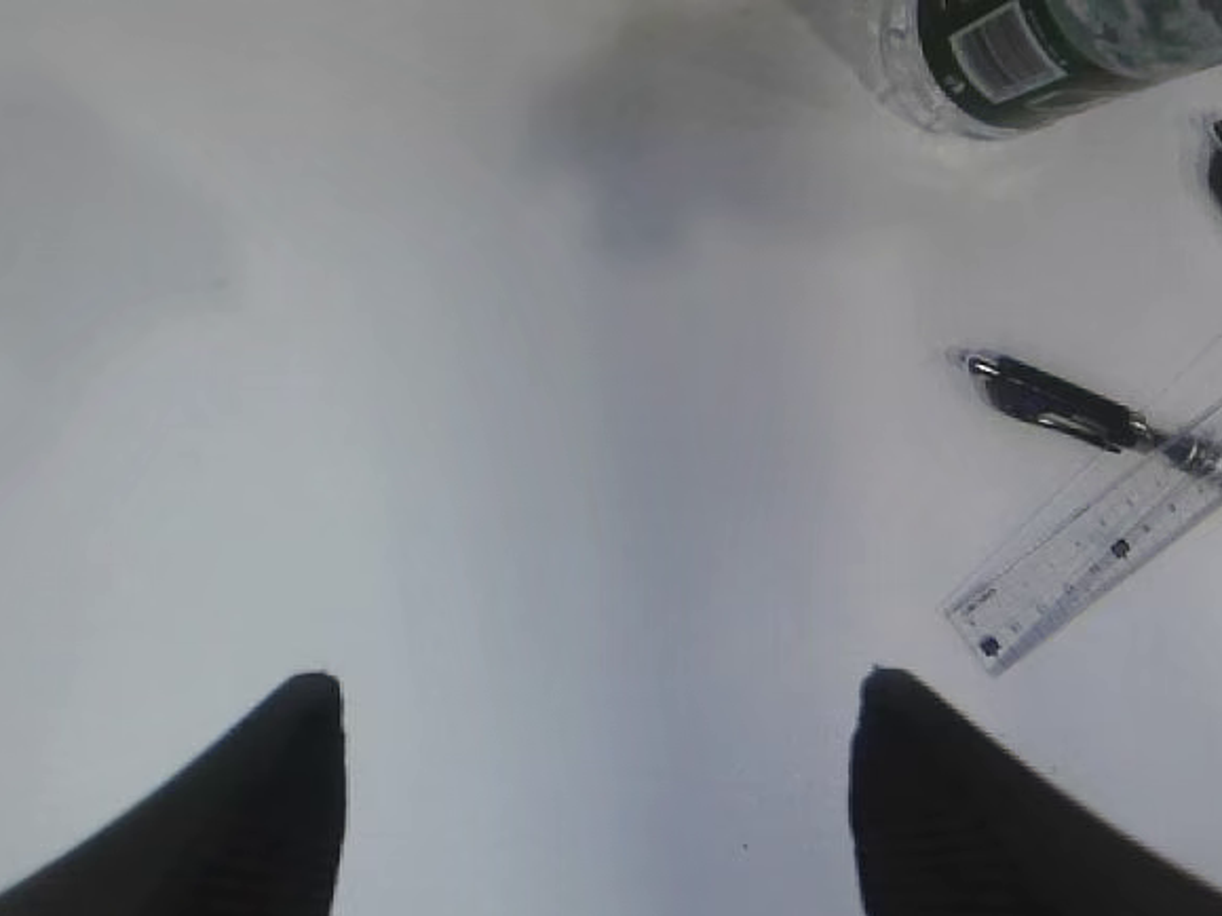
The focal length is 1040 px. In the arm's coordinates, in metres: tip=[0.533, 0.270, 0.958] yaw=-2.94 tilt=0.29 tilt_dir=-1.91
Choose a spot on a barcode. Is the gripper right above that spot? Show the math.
Barcode: at (1005, 62)
Spot straight below the gripper: (493, 506)
Offset right in the image ≈ 0.118 m
Offset up in the image ≈ 0.115 m
Image right, in the arm's axes = (cos(yaw), sin(yaw)) = (cos(-2.94), sin(-2.94)) = (-0.980, -0.200)
Image up, in the arm's axes = (-sin(yaw), cos(yaw)) = (0.200, -0.980)
Move = offset right × image right + offset up × image up = 0.118 × (-0.980, -0.200) + 0.115 × (0.200, -0.980) = (-0.093, -0.136) m
Goal = tip + move = (0.533, 0.270) + (-0.093, -0.136) = (0.440, 0.134) m
Length of the move = √((-0.093)² + (-0.136)²) = 0.165 m
Lined up (within 0.02 m)? 0.165 ≥ 0.02, so no
